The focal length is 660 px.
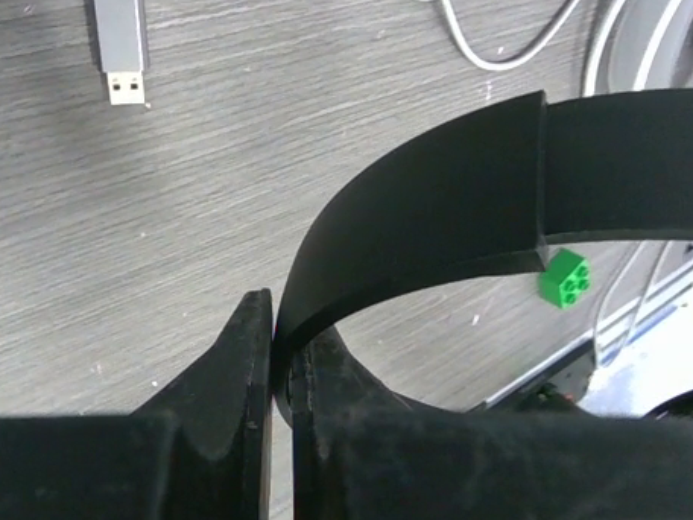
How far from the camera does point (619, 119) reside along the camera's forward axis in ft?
0.261

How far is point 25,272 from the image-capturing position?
9.12 inches

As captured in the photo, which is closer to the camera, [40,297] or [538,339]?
[40,297]

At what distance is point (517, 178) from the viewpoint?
3.18 inches

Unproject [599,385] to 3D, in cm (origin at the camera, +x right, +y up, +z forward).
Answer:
(26.1, -12.9, 71.3)

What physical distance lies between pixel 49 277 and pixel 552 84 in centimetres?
31.4

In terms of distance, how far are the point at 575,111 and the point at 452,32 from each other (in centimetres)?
26.5

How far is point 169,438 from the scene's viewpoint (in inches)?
1.43

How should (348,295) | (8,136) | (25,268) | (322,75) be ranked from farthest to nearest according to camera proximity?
(322,75) → (25,268) → (8,136) → (348,295)

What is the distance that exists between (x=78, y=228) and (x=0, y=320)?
4.4cm

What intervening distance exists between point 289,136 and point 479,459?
0.264 meters

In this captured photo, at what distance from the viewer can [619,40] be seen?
0.425 metres

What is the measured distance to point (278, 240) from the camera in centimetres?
31.3

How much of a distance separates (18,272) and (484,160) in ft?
0.659

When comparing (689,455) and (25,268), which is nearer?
(689,455)

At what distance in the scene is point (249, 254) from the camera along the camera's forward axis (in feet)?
0.996

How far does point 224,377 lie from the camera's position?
0.090 meters

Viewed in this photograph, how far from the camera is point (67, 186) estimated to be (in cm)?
22.8

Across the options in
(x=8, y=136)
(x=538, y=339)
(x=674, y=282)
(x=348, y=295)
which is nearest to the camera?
(x=348, y=295)

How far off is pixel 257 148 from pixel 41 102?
9.5cm

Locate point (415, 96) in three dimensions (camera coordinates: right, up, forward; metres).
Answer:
(0.034, 0.083, 0.332)

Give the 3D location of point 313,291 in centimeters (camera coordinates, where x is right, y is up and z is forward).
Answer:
(-0.5, -0.5, 9.9)

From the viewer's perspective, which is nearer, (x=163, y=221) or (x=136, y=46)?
(x=136, y=46)
